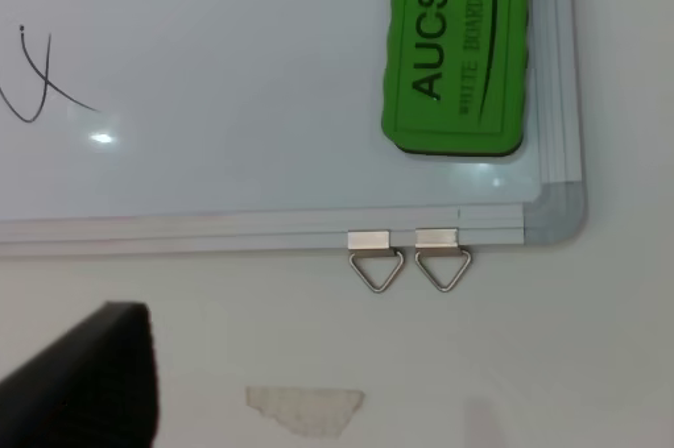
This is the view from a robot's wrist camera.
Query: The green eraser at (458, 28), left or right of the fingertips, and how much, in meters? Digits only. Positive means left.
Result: -0.025
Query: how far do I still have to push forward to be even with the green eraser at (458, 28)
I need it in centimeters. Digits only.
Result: 22.2
